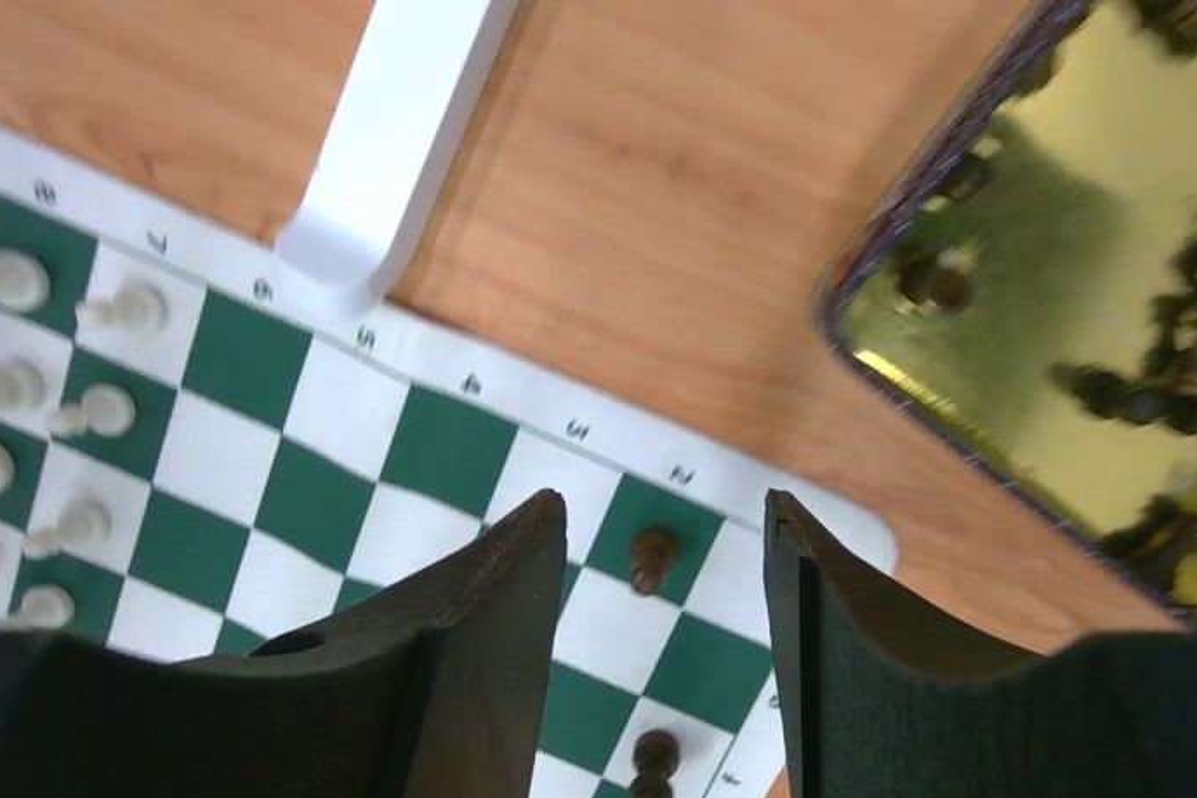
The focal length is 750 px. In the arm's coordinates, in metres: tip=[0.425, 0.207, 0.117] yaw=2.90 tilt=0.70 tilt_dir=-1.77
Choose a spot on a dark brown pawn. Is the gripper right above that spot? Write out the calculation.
Dark brown pawn: at (655, 548)
Spot straight below the gripper: (686, 424)
Gap right in the image ≈ -0.009 m
Gap up in the image ≈ -0.038 m
Image right, in the arm's axes = (cos(yaw), sin(yaw)) = (cos(2.90), sin(2.90)) = (-0.971, 0.239)
Image up, in the arm's axes = (-sin(yaw), cos(yaw)) = (-0.239, -0.971)
Move = gap right · image right + gap up · image up = -0.009 · (-0.971, 0.239) + (-0.038) · (-0.239, -0.971) = (0.018, 0.035) m
New position = tip + move = (0.425, 0.207) + (0.018, 0.035) = (0.443, 0.242) m
Length of the move = √(0.018² + 0.035²) = 0.039 m
Lined up (within 0.02 m)? 0.039 ≥ 0.02, so no
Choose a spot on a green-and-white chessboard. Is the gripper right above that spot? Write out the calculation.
Green-and-white chessboard: at (329, 447)
Spot straight below the gripper: (686, 424)
Gap right in the image ≈ -0.119 m
Gap up in the image ≈ -0.009 m
Image right, in the arm's axes = (cos(yaw), sin(yaw)) = (cos(2.90), sin(2.90)) = (-0.971, 0.239)
Image up, in the arm's axes = (-sin(yaw), cos(yaw)) = (-0.239, -0.971)
Move = gap right · image right + gap up · image up = -0.119 · (-0.971, 0.239) + (-0.009) · (-0.239, -0.971) = (0.118, -0.020) m
New position = tip + move = (0.425, 0.207) + (0.118, -0.020) = (0.543, 0.187) m
Length of the move = √(0.118² + (-0.020)²) = 0.120 m
Lined up (within 0.02 m)? 0.120 ≥ 0.02, so no
